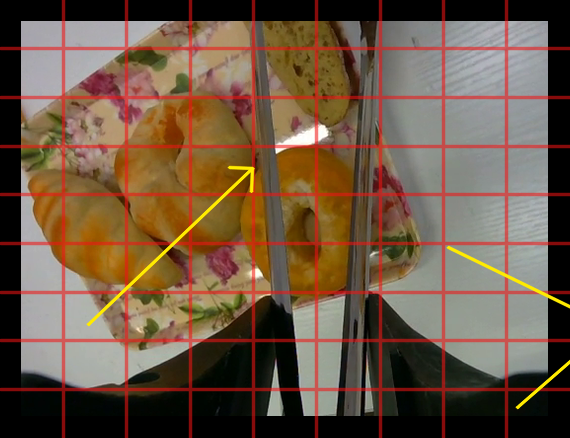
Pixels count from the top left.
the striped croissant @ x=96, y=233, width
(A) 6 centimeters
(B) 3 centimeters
A
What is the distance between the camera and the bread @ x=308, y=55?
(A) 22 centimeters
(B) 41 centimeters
A
